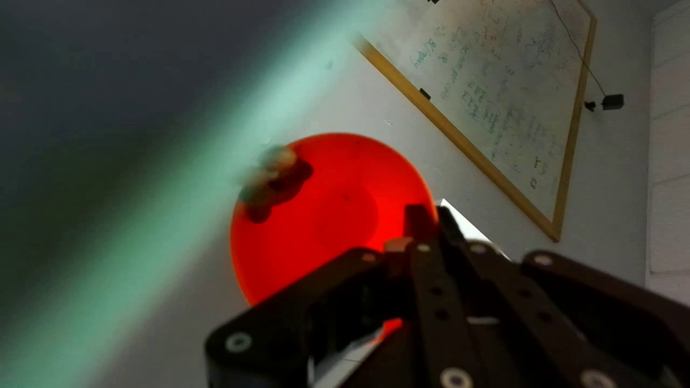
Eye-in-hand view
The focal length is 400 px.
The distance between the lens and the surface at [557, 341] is 7.9 cm.
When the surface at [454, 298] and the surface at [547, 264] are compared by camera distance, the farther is the surface at [547, 264].
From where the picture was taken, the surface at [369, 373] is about 8.1 cm away.
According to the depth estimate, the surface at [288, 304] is 9.8 cm from the camera.
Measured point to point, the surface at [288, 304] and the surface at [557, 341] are 6.0 cm apart.
